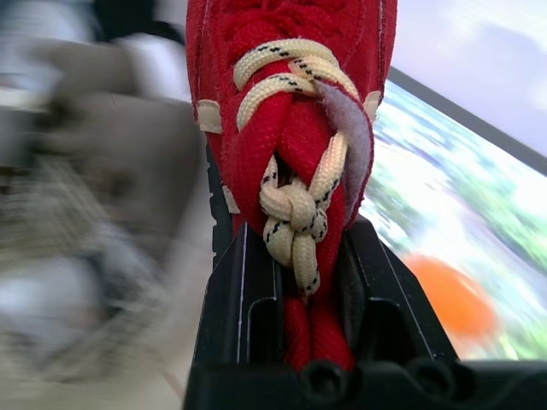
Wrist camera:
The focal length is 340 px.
(1) depth from camera for the point at column 288, row 209
Solution: 6.1 centimetres
(2) So how far away from us is the point at column 232, row 280 in this picture?
Solution: 6.1 centimetres
(3) The point at column 202, row 84 nearer to the lens than the point at column 408, row 286? Answer yes or no.
Solution: no
(4) How far away does the point at column 321, row 325 sit from the point where this was shot?
Solution: 6.7 centimetres
(5) Tell me the distance between the point at column 408, row 286 and the point at column 226, row 94.
Solution: 5.6 centimetres
